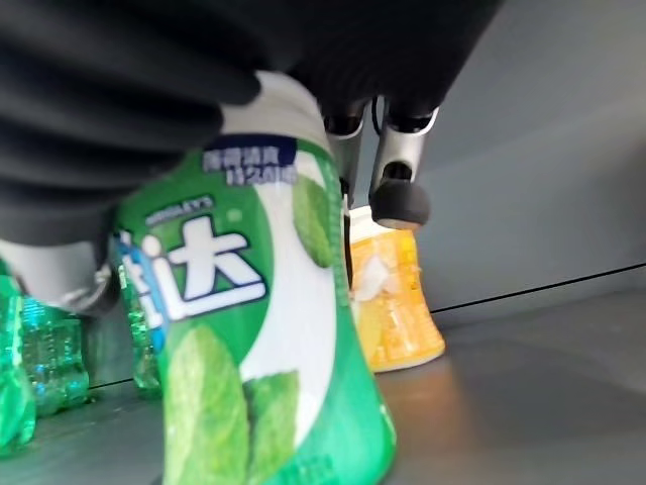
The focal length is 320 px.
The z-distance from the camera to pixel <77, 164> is 5.0 cm.
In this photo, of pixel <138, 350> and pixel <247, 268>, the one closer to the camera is pixel <247, 268>.
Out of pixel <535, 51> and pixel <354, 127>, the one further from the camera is pixel <535, 51>.
